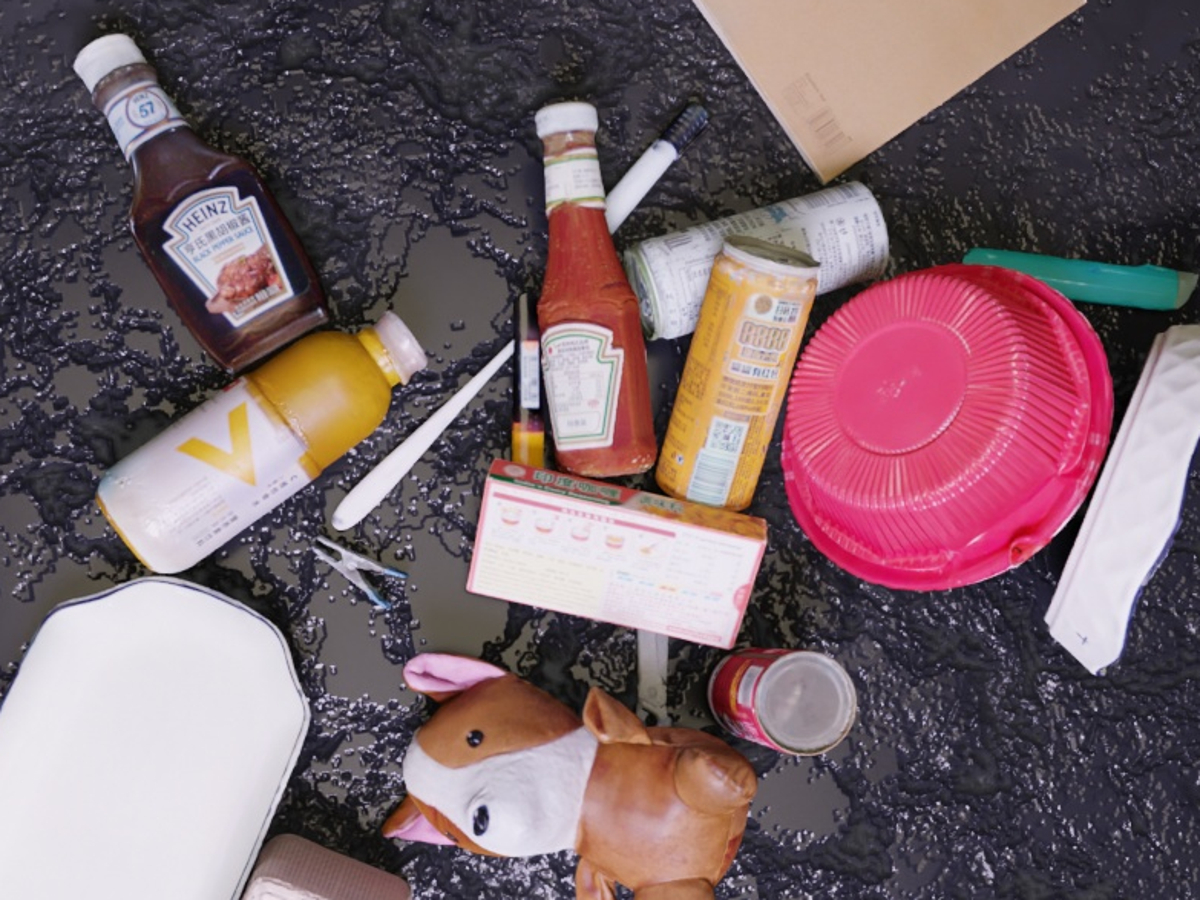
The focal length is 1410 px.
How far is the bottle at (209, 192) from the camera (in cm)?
78.4
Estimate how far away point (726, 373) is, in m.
0.752
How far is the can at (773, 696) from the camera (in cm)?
76.7
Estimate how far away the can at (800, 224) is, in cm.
81.7
